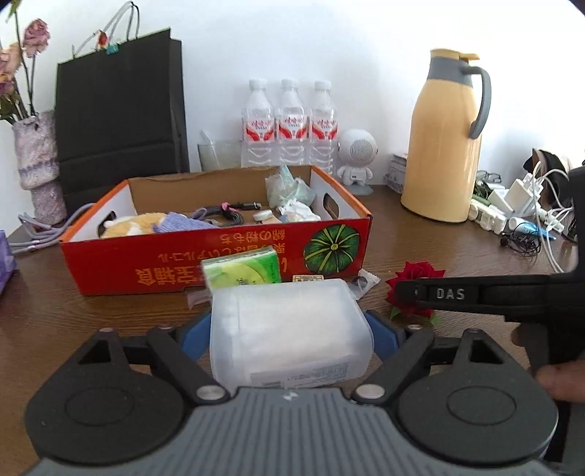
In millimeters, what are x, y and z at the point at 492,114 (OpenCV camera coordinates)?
(586, -380, 567)

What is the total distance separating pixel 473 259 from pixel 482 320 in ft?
0.437

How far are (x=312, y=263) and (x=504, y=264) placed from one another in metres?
0.297

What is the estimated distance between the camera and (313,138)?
500 mm

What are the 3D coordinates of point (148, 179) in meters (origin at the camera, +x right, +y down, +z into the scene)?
(-0.239, -0.109, 0.404)

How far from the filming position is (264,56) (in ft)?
1.463

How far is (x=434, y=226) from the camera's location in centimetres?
41.8

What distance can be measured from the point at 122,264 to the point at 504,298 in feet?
0.982

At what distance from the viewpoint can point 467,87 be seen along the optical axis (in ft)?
1.086

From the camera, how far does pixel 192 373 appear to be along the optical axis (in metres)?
0.067

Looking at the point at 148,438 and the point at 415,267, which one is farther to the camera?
the point at 415,267

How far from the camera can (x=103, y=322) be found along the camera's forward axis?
0.215m

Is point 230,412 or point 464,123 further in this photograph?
point 464,123

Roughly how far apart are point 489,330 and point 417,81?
570mm

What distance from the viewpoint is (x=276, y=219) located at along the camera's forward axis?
339mm

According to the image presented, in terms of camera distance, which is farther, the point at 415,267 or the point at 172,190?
the point at 172,190

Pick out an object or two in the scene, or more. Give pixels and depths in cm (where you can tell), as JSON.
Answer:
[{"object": "black paper bag", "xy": [117, 106], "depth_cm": 34.8}, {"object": "rose", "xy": [417, 275]}, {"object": "vase", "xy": [37, 154]}, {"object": "translucent white soft pack", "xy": [289, 337]}, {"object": "white figure speaker", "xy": [357, 154], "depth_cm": 51.1}]

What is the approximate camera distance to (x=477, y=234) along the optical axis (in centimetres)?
40.0
